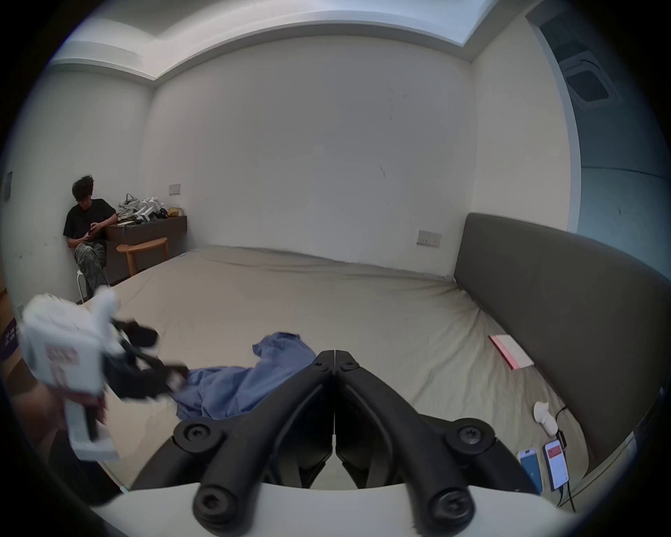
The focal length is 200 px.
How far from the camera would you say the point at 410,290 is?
1.033 meters

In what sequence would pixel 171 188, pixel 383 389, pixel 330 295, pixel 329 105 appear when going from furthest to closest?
pixel 171 188
pixel 329 105
pixel 330 295
pixel 383 389

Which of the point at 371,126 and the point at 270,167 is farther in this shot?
the point at 270,167

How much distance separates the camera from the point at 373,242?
1.321 meters

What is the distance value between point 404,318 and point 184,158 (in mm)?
2054

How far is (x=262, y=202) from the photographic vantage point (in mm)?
1314

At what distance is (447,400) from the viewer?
0.386 metres

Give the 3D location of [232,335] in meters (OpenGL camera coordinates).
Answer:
(-0.327, -0.210, -0.551)

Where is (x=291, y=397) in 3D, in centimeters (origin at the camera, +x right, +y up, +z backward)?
(-1.7, -5.0, -6.6)

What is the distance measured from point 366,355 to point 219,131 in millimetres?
1781

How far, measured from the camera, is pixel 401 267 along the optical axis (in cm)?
135.2

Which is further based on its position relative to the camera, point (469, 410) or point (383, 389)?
point (469, 410)

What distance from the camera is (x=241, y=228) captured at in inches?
54.76

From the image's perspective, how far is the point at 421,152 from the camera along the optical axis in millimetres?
1087

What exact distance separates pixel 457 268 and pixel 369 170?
0.902 meters

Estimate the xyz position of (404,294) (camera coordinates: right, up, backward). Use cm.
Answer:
(35.5, -12.9, -97.6)

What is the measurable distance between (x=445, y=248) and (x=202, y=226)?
192.7cm

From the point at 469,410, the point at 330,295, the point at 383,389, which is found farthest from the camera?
the point at 330,295

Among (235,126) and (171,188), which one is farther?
(171,188)

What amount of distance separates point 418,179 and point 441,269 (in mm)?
662

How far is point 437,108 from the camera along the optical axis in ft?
3.142

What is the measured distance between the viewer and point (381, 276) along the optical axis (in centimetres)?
117.7

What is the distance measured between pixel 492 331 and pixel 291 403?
3.180ft
